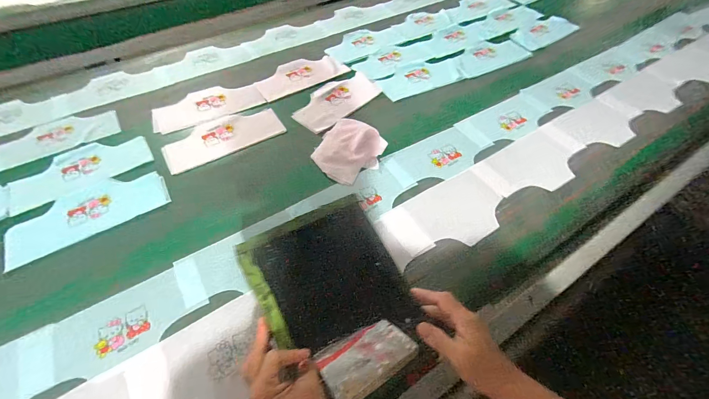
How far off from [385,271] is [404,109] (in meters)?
0.52

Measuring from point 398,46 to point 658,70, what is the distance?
2.888ft

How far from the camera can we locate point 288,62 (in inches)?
40.83

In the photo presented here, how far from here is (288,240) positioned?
53.6 cm

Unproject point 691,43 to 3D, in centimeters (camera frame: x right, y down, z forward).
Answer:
(125.2, -57.7, 115.9)

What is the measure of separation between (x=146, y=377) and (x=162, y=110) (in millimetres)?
685

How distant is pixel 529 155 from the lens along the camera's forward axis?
0.79 metres

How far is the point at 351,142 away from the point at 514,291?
0.48m

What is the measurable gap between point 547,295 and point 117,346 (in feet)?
2.49

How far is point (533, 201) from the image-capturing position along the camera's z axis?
0.69 meters

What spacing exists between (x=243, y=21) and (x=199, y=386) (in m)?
1.63

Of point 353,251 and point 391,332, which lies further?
point 353,251

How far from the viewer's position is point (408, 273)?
59.0 centimetres

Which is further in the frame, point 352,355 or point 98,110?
point 98,110

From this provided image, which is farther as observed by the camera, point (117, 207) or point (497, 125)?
point (497, 125)

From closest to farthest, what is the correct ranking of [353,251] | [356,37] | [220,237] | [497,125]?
[353,251] < [220,237] < [497,125] < [356,37]

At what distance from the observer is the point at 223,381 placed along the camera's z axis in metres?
0.49

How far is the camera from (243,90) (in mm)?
922

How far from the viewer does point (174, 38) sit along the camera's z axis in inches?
53.55

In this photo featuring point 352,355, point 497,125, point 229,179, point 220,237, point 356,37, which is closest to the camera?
point 352,355

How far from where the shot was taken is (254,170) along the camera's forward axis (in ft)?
2.44

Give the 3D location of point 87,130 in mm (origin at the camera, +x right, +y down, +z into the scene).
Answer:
(-731, -190, 853)

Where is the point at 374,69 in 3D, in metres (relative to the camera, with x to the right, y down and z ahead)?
(0.063, -0.417, 1.000)
